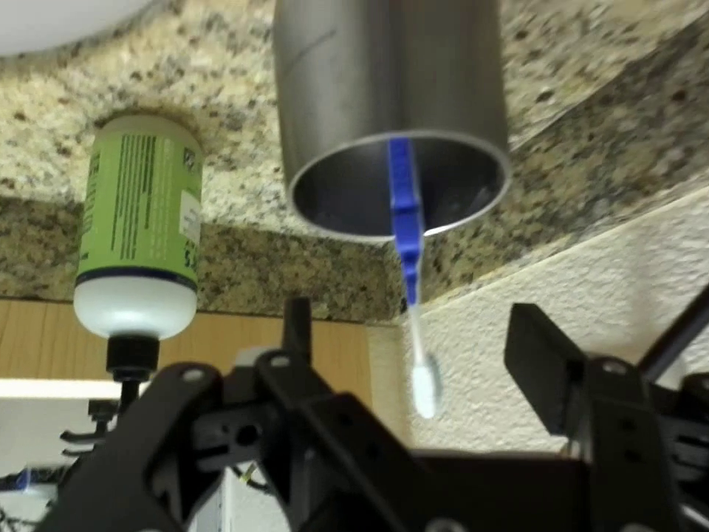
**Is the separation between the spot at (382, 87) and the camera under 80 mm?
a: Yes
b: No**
b

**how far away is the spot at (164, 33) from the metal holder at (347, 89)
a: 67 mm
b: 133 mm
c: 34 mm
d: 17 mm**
b

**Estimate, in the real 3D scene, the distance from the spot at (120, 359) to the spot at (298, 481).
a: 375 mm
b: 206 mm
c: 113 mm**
b

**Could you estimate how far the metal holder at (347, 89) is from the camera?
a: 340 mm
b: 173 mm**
b

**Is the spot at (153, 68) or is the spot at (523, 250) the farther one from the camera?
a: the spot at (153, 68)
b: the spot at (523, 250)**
b

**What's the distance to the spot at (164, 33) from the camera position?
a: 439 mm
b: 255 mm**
b

